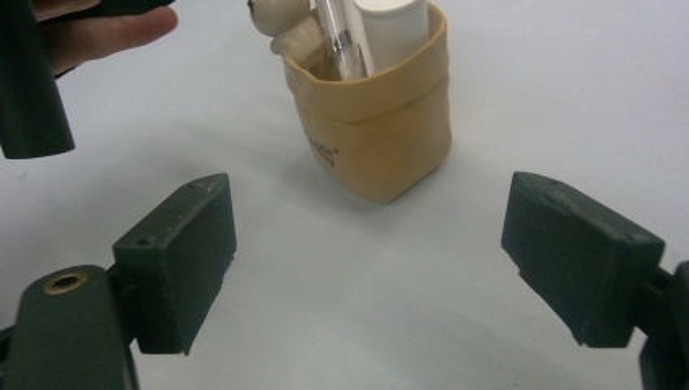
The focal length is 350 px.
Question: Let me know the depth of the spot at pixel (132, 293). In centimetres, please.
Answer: Around 6.6 centimeters.

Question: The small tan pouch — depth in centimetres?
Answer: Somewhere near 14.1 centimeters.

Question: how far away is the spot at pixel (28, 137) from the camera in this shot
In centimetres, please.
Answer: I'd say 16.4 centimeters.

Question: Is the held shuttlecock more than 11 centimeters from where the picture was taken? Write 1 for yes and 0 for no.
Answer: I can't see the held shuttlecock here.

